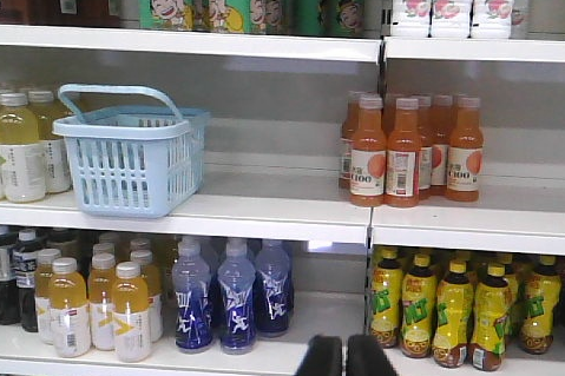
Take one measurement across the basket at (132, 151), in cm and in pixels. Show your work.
Real size ≈ 24.2 cm
Endpoints: (66, 148), (202, 155)
Size in pixels = sqrt((202 - 66)^2 + (155 - 148)^2) = 136 px
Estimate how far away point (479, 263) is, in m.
1.088
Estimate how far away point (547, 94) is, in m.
1.221
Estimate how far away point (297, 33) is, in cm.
117.2
